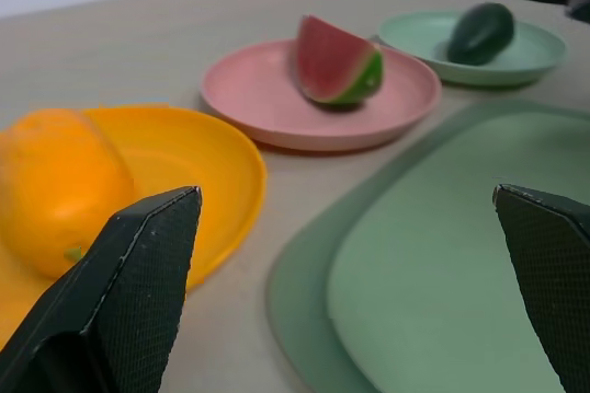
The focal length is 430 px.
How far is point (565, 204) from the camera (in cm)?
8.1
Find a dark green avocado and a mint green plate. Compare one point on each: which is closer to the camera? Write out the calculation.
Dark green avocado: pixel (483, 32), depth ≈ 39.8 cm
Mint green plate: pixel (303, 327), depth ≈ 17.9 cm
Depths: 17.9 < 39.8
Closer to the camera: mint green plate
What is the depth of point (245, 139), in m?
0.277
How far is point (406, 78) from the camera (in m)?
0.378
